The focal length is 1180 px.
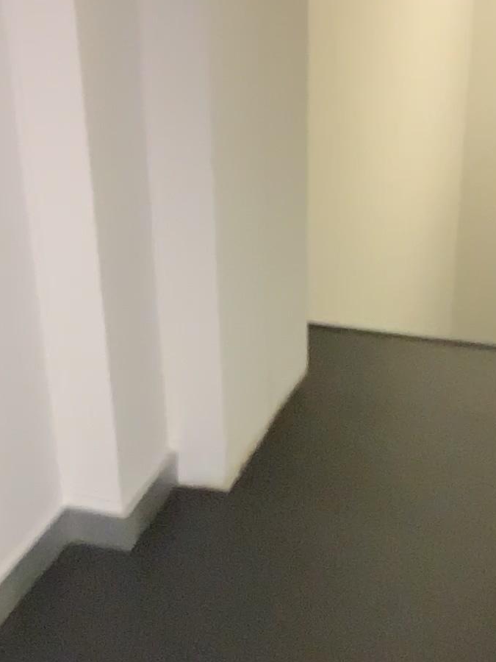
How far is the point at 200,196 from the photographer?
220cm

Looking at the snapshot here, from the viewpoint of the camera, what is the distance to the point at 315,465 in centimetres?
255

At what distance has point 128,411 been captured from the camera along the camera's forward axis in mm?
2290

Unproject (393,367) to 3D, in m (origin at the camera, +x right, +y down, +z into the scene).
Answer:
(0.37, 0.09, 3.00)

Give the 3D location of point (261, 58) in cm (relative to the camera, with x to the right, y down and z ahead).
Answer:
(2, -54, 239)

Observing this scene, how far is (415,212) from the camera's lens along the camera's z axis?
4.74m

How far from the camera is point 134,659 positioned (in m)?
1.99

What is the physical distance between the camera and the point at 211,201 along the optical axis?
7.23 ft

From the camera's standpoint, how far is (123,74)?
2.10 metres

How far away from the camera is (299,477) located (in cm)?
251

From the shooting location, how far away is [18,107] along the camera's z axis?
1862 millimetres

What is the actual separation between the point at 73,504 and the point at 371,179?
2549mm

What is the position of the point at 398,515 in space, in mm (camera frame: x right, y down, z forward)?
(304, 374, 2385)
